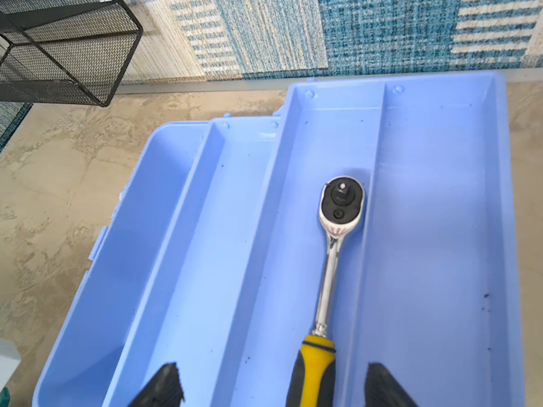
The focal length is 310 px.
Operator: Estimate the real-world distance between pixel (x=398, y=392) and pixel (x=269, y=249). Round it.
Robot: 4 in or so.
Operator: Estimate the real-world distance between pixel (x=409, y=159) and pixel (x=511, y=204). Round it.
Robot: 2 in or so.
Operator: Estimate the real-world distance between pixel (x=523, y=221) and pixel (x=153, y=334). Round it.
Robot: 12 in or so.
Operator: Of the two, pixel (x=379, y=190) and pixel (x=153, y=334), which one is farther back?
Robot: Farther: pixel (x=153, y=334)
Operator: Is it pixel (x=409, y=159) or pixel (x=398, y=392) that's farther from the camera?
Robot: That's pixel (x=409, y=159).
Operator: Which is nearer in depth, pixel (x=511, y=204) or pixel (x=523, y=221)?
Robot: I'd say pixel (x=511, y=204).
